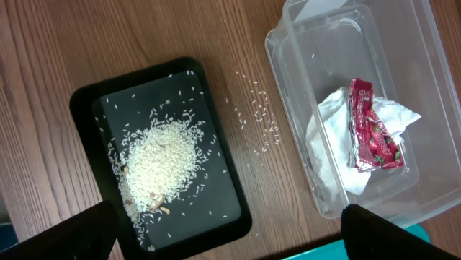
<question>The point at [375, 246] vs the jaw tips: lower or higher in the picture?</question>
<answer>Lower</answer>
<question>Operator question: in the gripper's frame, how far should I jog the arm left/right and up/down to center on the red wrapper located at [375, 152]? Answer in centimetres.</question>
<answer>20.6 right, 10.2 down</answer>
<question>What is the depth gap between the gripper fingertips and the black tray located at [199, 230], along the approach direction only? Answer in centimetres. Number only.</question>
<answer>19.1</answer>
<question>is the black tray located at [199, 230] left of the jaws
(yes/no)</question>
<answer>Yes</answer>
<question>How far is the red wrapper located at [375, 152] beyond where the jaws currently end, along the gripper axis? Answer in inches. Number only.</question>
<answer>8.5</answer>
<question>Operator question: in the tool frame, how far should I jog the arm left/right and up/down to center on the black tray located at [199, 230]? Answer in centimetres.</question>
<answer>5.1 left, 23.1 down</answer>
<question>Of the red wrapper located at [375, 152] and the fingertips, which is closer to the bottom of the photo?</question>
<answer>The fingertips</answer>
